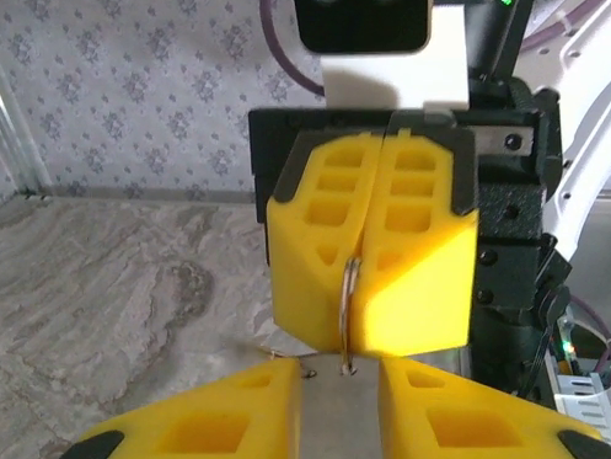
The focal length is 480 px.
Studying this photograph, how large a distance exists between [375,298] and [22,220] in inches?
32.04

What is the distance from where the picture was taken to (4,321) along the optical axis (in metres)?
0.586

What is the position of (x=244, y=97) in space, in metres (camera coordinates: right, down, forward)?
(-0.093, -0.200, 0.729)

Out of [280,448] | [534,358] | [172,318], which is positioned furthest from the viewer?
[172,318]

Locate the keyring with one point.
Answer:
(344, 309)

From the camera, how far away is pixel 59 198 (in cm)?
81.3

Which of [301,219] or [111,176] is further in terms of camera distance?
[111,176]

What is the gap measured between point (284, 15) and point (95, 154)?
0.423m

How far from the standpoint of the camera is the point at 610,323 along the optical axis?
49.4 centimetres

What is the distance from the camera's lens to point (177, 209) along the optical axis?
0.754 m

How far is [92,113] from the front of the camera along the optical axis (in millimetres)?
799

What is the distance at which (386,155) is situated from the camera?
0.422 feet

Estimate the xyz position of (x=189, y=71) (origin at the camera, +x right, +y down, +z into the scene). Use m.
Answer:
(-0.174, -0.237, 0.722)

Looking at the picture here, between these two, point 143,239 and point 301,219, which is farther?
point 143,239

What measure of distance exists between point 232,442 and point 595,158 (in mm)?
380

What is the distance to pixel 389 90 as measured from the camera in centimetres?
16.3

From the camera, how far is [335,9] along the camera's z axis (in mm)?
139

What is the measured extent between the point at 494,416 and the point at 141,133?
2.666ft
